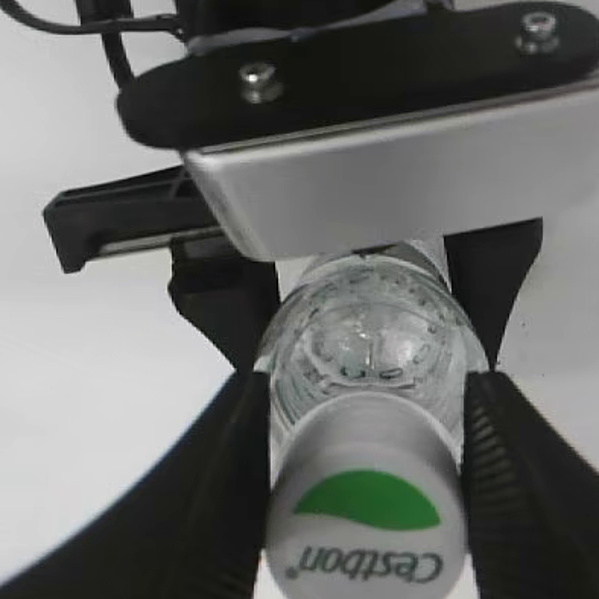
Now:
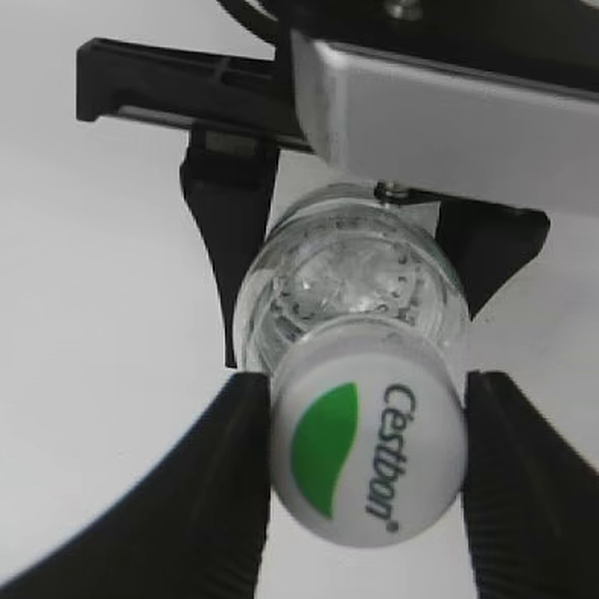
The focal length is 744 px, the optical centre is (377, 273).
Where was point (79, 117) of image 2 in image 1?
[66, 271]
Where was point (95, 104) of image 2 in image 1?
[74, 254]
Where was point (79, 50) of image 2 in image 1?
[45, 211]
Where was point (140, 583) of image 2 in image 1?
on the gripper
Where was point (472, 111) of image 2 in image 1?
[359, 164]
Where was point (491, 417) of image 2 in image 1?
on the gripper
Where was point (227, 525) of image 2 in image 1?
on the gripper
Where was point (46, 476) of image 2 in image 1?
hidden
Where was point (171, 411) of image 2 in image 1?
hidden
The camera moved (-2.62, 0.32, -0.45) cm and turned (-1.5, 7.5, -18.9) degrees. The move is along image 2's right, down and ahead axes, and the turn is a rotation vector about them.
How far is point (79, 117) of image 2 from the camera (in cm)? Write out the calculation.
Same point in image 1: (66, 271)
Lens distortion: small
Corrected for the turn = (66, 271) rotated by (1.5, -7.5, 18.9) degrees = (-32, 127)
Parallax in x = -32 - 79 = -111 px
Pixels from centre = -32 - 377 = -409 px
Depth = (focal length * move right - pixels from centre * move ahead) / parallax = (744 * (-2.62) - (-409) * (-0.45)) / (-111) = (-1949.28 - 184.05) / (-111) = -2133.33 / (-111) = 19.2 cm
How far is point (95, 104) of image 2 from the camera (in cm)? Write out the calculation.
Same point in image 1: (74, 254)
Lens distortion: small
Corrected for the turn = (74, 254) rotated by (1.5, -7.5, 18.9) degrees = (-18, 113)
Parallax in x = -18 - 95 = -113 px
Pixels from centre = -18 - 377 = -395 px
Depth = (focal length * move right - pixels from centre * move ahead) / parallax = (744 * (-2.62) - (-395) * (-0.45)) / (-113) = (-1949.28 - 177.75) / (-113) = -2127.03 / (-113) = 18.8 cm
